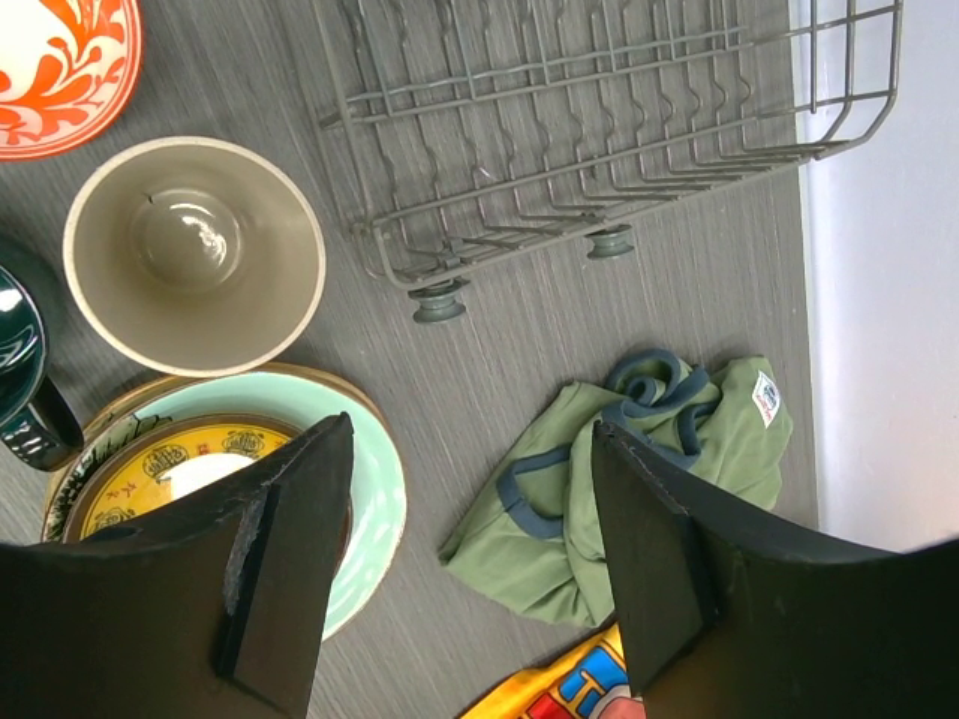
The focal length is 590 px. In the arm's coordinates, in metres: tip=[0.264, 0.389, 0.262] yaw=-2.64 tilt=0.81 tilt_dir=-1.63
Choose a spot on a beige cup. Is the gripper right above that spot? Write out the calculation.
Beige cup: pixel (195, 258)
Where the gripper would land: (282, 312)
Offset right in the image ~ -0.046 m
Offset up in the image ~ 0.033 m
Image right, in the arm's axes = (cos(yaw), sin(yaw)) = (cos(-2.64), sin(-2.64)) = (-0.877, -0.481)
Image up, in the arm's axes = (-sin(yaw), cos(yaw)) = (0.481, -0.877)
Move = offset right * image right + offset up * image up = -0.046 * (-0.877, -0.481) + 0.033 * (0.481, -0.877) = (0.056, -0.007) m
New position = tip + move = (0.264, 0.389) + (0.056, -0.007) = (0.320, 0.382) m
Length of the move = sqrt(0.056**2 + (-0.007)**2) = 0.056 m
Lined up (within 0.02 m)? 0.056 >= 0.02, so no
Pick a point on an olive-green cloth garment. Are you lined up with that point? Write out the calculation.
Olive-green cloth garment: pixel (528, 542)
Where the gripper would land: (282, 312)
Offset right in the image ~ 0.172 m
Offset up in the image ~ -0.194 m
Image right, in the arm's axes = (cos(yaw), sin(yaw)) = (cos(-2.64), sin(-2.64)) = (-0.877, -0.481)
Image up, in the arm's axes = (-sin(yaw), cos(yaw)) = (0.481, -0.877)
Move = offset right * image right + offset up * image up = 0.172 * (-0.877, -0.481) + (-0.194) * (0.481, -0.877) = (-0.244, 0.087) m
New position = tip + move = (0.264, 0.389) + (-0.244, 0.087) = (0.020, 0.476) m
Length of the move = sqrt((-0.244)**2 + 0.087**2) = 0.259 m
Lined up (within 0.02 m)? 0.259 >= 0.02, so no
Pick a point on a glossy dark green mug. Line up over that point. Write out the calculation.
Glossy dark green mug: pixel (41, 433)
Where the gripper would land: (282, 312)
Offset right in the image ~ -0.117 m
Offset up in the image ~ -0.036 m
Image right, in the arm's axes = (cos(yaw), sin(yaw)) = (cos(-2.64), sin(-2.64)) = (-0.877, -0.481)
Image up, in the arm's axes = (-sin(yaw), cos(yaw)) = (0.481, -0.877)
Move = offset right * image right + offset up * image up = -0.117 * (-0.877, -0.481) + (-0.036) * (0.481, -0.877) = (0.085, 0.088) m
New position = tip + move = (0.264, 0.389) + (0.085, 0.088) = (0.349, 0.477) m
Length of the move = sqrt(0.085**2 + 0.088**2) = 0.122 m
Lined up already (within 0.02 m)? 0.122 >= 0.02, so no
